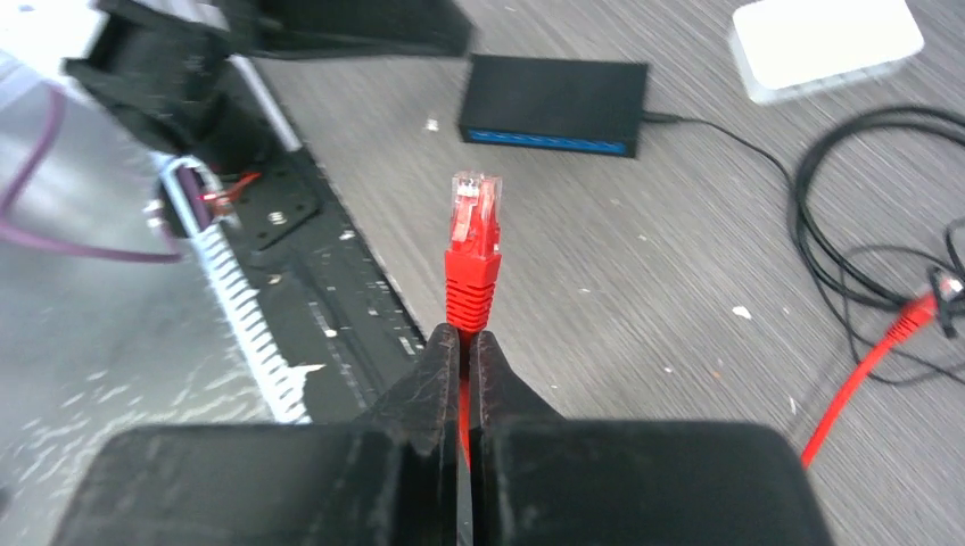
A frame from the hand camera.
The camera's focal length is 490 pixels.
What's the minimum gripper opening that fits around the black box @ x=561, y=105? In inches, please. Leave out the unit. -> 2.8
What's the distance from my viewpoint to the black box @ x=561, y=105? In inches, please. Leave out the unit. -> 14.5
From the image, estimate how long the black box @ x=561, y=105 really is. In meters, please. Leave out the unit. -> 0.135
